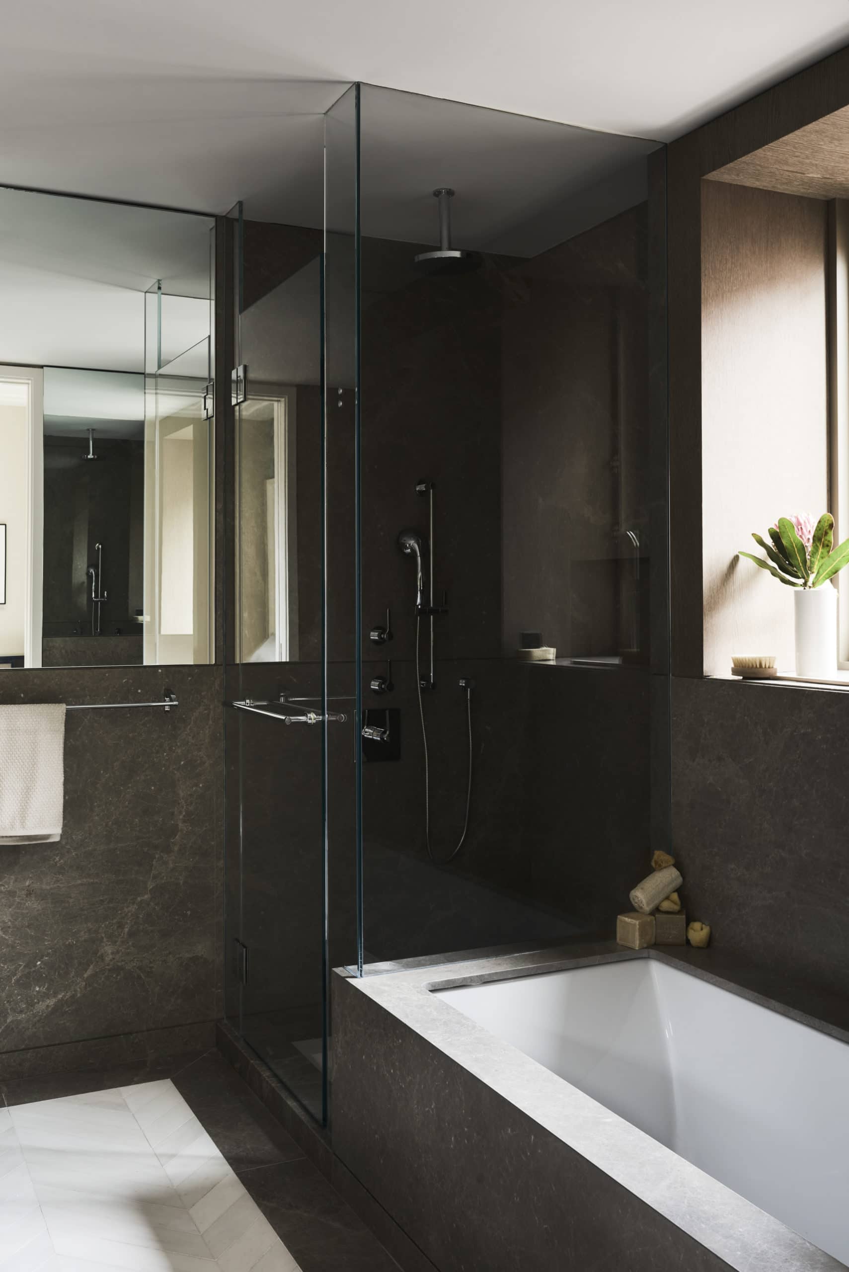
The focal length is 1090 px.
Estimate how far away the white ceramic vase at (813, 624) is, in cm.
258.6
